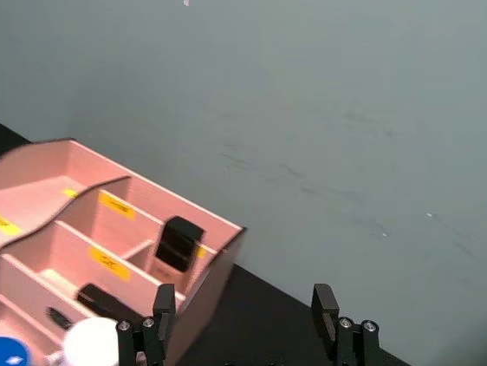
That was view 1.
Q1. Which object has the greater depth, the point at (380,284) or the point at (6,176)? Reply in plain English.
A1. It's the point at (380,284).

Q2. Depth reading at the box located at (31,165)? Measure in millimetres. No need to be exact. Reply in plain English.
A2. Depth: 414 mm.

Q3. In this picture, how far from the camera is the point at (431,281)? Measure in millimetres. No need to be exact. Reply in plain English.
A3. It's 476 mm away.

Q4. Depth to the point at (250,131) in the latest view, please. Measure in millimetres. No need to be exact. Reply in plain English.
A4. It's roughly 532 mm from the lens.

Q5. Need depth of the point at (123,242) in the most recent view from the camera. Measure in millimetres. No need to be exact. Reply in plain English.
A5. Depth: 390 mm.

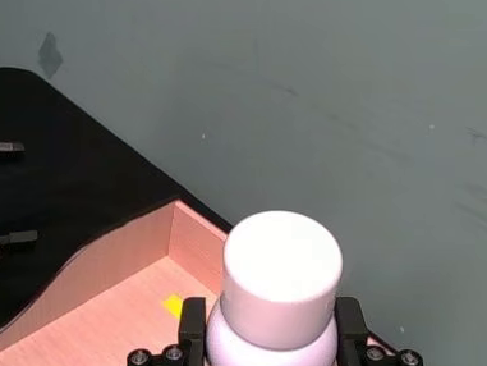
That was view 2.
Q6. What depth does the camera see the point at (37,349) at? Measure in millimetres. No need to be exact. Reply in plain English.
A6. That's 316 mm.

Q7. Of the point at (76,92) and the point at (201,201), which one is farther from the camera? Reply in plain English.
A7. The farther one is the point at (76,92).

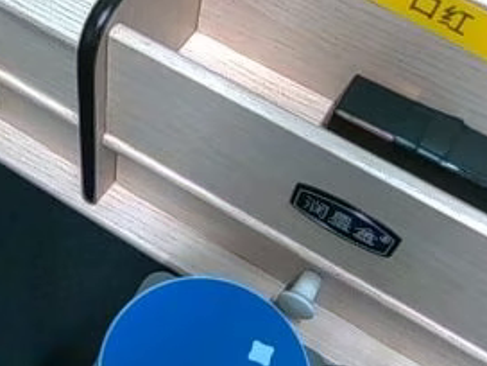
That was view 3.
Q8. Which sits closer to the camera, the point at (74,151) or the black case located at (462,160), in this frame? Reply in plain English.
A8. I'd say the black case located at (462,160).

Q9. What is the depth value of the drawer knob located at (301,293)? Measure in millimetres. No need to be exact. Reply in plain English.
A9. About 227 mm.

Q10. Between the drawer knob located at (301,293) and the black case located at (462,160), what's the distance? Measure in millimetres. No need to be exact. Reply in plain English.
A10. Roughly 62 mm in a straight line.

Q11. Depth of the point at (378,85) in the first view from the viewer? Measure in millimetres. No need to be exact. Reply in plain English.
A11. Its depth is about 449 mm.

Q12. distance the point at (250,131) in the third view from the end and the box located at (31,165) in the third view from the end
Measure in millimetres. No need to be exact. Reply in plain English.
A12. Just about 306 mm.

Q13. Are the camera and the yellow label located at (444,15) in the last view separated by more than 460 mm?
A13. no

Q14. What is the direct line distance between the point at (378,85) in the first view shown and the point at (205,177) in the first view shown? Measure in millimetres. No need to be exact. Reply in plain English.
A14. Straight line: 296 mm.

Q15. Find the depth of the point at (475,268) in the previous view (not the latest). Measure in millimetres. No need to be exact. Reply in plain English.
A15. Looks like 414 mm.

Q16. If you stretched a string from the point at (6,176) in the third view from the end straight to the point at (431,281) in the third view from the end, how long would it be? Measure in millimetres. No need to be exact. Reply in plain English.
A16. roughly 563 mm

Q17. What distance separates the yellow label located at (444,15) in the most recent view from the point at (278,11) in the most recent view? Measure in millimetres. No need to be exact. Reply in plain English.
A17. Roughly 52 mm in a straight line.

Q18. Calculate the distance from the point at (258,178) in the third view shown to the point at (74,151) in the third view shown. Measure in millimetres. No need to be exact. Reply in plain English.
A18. Roughly 83 mm.

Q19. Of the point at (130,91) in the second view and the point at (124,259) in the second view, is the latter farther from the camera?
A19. no

